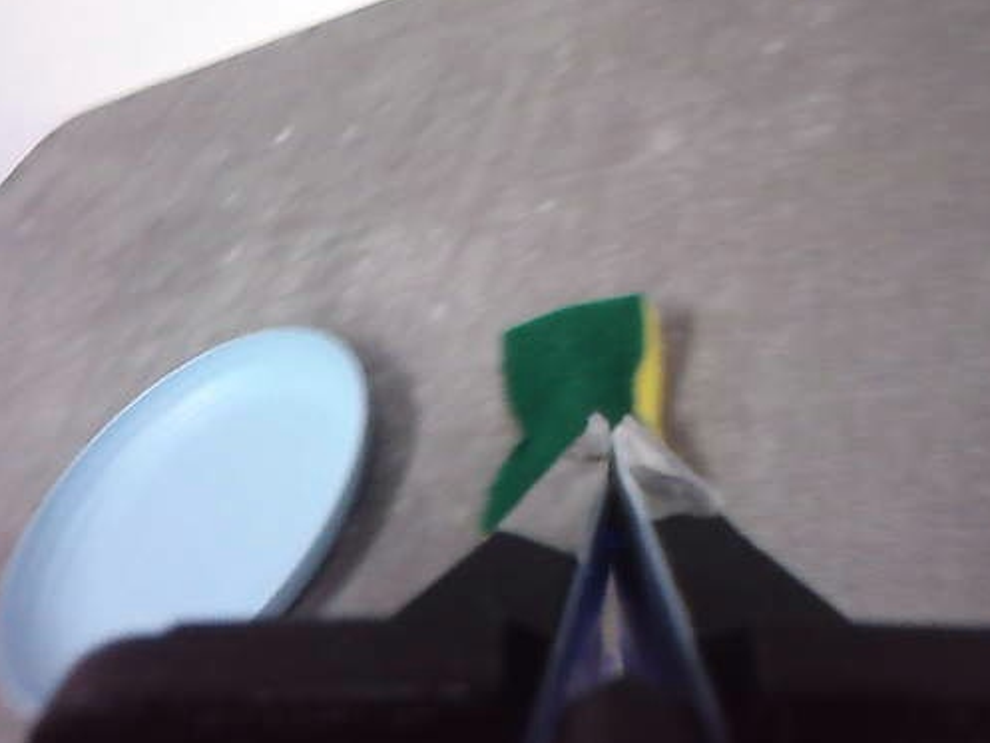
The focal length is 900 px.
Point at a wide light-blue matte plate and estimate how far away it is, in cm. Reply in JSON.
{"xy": [196, 514], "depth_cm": 43.4}
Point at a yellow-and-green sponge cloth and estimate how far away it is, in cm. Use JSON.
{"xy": [582, 361], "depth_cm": 35.7}
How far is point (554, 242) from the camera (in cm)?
47.6
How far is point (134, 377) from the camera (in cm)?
56.3
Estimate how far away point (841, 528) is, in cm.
30.1
